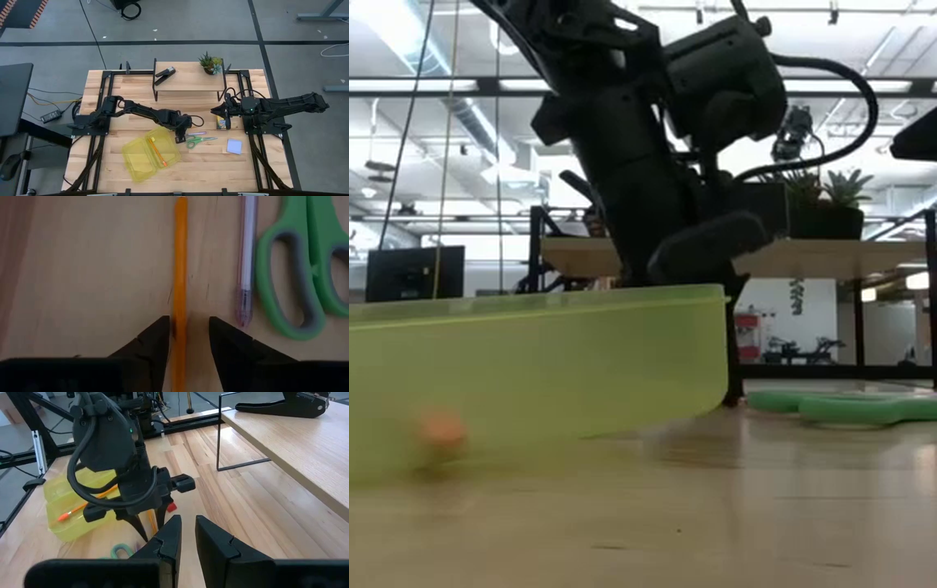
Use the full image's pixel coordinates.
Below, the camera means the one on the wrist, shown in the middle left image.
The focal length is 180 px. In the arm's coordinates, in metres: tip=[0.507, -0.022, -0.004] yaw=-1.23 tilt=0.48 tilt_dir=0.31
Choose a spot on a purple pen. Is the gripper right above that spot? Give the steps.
Purple pen: pixel (248, 250)
Going straight down, the gripper lands at: (191, 326)
Gap right in the picture ≈ 0.037 m
Gap up in the picture ≈ 0.048 m
Picture right, in the arm's axes = (cos(yaw), sin(yaw)) = (cos(-1.23), sin(-1.23)) = (0.334, -0.942)
Picture up, in the arm's axes = (-sin(yaw), cos(yaw)) = (0.942, 0.334)
Move = gap right * picture right + gap up * picture up = 0.037 * (0.334, -0.942) + 0.048 * (0.942, 0.334) = (0.058, -0.019) m
Target = tip + move = (0.507, -0.022) + (0.058, -0.019) = (0.565, -0.041) m
Length of the move = sqrt(0.058^2 + (-0.019)^2) = 0.061 m
Lined up (within 0.02 m)? 0.061 >= 0.02, so no
